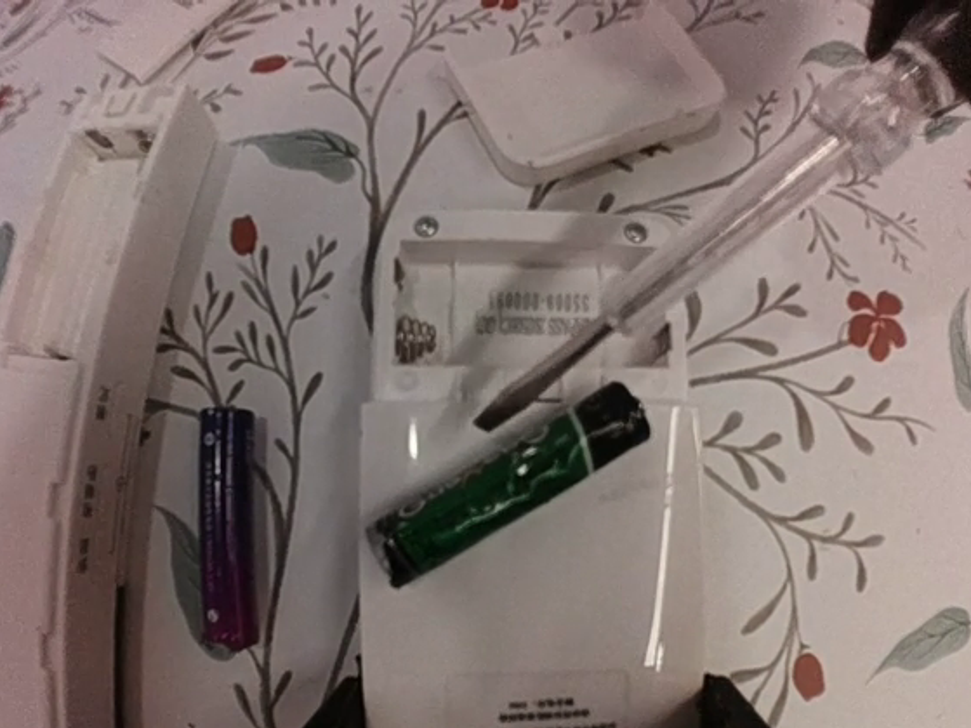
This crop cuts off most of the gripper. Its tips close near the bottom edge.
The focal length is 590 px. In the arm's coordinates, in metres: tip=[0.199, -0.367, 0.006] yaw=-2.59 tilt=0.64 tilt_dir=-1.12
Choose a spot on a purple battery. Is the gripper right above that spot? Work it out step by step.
Purple battery: at (228, 560)
Going straight down, the gripper lands at: (535, 709)
Error right in the image ≈ -0.053 m
Error up in the image ≈ 0.024 m
Image right, in the arm's axes = (cos(yaw), sin(yaw)) = (cos(-2.59), sin(-2.59)) = (-0.852, -0.524)
Image up, in the arm's axes = (-sin(yaw), cos(yaw)) = (0.524, -0.852)
Move = error right × image right + error up × image up = -0.053 × (-0.852, -0.524) + 0.024 × (0.524, -0.852) = (0.058, 0.007) m
Target = tip + move = (0.199, -0.367) + (0.058, 0.007) = (0.257, -0.360) m
Distance to move = √(0.058² + 0.007²) = 0.058 m
Lined up (within 0.02 m)? 0.058 ≥ 0.02, so no
